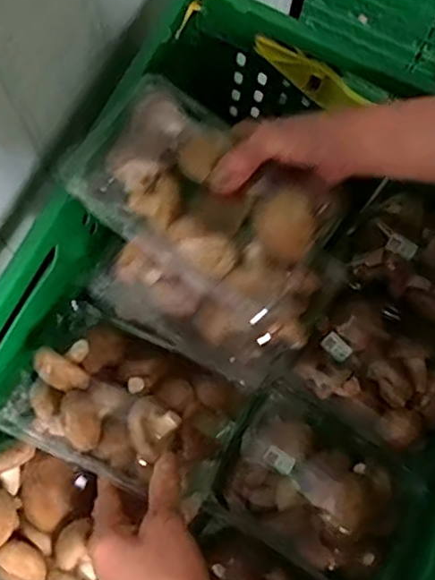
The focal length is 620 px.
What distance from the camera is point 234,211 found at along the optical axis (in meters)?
0.42

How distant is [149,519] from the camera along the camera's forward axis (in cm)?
39.2

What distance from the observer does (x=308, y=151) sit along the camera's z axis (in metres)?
0.43

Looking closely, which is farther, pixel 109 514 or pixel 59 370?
pixel 59 370

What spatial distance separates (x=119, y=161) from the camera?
41.5cm

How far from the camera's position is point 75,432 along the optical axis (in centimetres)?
42.9

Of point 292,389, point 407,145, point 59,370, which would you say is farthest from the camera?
point 292,389

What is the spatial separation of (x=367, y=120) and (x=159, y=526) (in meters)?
0.29

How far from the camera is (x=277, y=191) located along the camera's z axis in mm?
426

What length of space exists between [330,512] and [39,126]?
0.38 metres

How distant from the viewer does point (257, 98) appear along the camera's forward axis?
1.869ft

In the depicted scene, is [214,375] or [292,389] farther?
[292,389]

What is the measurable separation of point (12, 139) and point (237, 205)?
6.25 inches

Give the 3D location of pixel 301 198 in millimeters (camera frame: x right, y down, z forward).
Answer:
(59, -64, 435)

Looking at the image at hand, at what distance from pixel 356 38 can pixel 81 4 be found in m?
0.61

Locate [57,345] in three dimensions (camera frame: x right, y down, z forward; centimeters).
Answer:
(-13.5, 4.8, 52.3)

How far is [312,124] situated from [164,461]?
25.1 centimetres

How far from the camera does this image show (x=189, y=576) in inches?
14.42

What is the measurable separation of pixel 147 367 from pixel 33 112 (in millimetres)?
201

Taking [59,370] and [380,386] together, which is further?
[380,386]

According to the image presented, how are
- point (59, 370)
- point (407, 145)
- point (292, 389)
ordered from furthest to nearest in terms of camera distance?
point (292, 389) → point (59, 370) → point (407, 145)

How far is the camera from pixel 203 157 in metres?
0.43

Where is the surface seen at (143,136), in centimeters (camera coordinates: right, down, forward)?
(-5.0, -10.5, 42.4)
